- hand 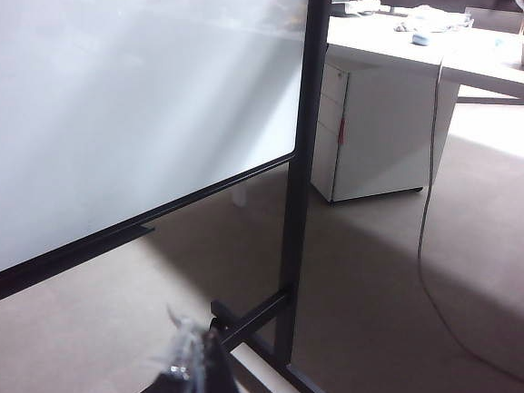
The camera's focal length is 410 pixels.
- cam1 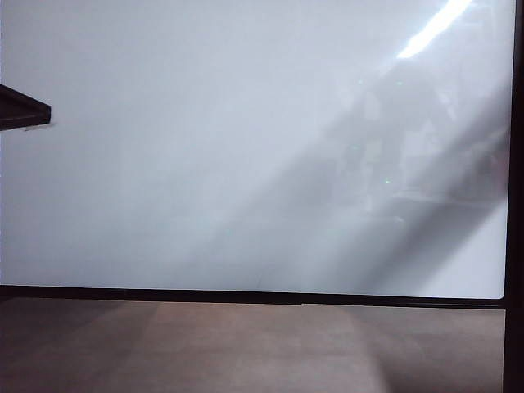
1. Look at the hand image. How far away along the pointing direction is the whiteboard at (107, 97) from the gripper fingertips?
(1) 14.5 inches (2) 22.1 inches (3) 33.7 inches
(1)
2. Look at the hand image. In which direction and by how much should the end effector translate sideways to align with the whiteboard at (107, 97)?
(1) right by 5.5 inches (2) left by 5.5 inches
(2)
